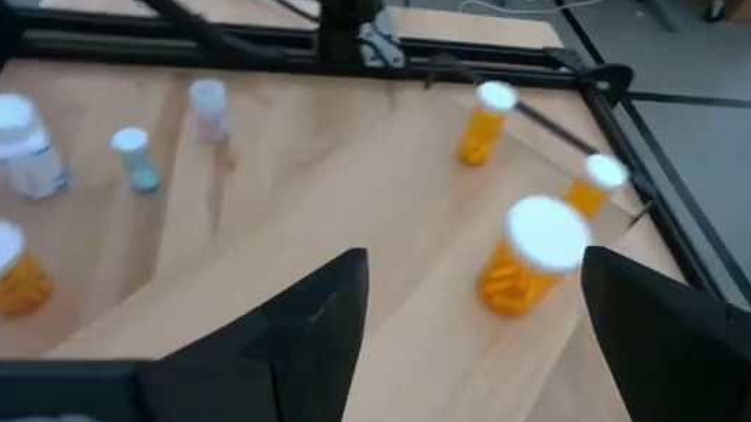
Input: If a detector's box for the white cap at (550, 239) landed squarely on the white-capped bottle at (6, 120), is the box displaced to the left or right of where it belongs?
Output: left
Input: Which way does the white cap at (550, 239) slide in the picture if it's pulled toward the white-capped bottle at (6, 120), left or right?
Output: left
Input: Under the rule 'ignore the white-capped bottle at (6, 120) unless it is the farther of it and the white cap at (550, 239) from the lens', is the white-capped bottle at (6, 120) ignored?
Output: no
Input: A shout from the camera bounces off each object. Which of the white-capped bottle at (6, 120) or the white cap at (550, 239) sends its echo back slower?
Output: the white-capped bottle
